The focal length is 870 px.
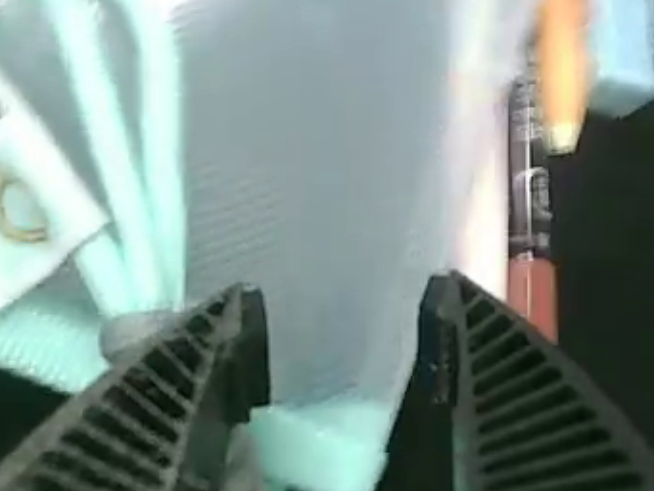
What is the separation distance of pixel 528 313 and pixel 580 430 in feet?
0.268

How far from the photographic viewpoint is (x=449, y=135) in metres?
0.192

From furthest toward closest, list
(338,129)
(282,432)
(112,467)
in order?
(338,129) → (282,432) → (112,467)

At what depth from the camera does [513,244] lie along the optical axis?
0.187 m

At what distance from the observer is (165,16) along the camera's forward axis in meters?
0.177

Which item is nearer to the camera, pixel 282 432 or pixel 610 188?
pixel 282 432

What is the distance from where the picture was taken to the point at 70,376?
145mm

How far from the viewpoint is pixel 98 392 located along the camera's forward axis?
107 mm

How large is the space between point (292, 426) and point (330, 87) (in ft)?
0.243

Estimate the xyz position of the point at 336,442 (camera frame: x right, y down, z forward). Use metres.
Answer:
(0.002, 0.033, 0.151)

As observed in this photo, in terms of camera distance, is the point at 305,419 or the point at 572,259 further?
the point at 572,259

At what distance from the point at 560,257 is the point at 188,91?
0.292 ft

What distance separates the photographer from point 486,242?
0.185 metres

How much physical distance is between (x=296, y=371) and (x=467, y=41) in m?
0.089

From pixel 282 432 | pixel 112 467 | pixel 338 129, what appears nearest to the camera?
pixel 112 467

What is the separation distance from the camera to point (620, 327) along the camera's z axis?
19.4 centimetres

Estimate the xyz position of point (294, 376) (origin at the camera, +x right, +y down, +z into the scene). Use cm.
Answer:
(-0.6, 2.4, 16.4)

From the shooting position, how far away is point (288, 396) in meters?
0.162

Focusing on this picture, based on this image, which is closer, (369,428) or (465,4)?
(369,428)

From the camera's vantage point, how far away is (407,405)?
0.561 ft

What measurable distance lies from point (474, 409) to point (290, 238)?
0.246ft

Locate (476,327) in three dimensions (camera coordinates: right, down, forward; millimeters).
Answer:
(21, 11, 120)

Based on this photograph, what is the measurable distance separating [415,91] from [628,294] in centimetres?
6.7
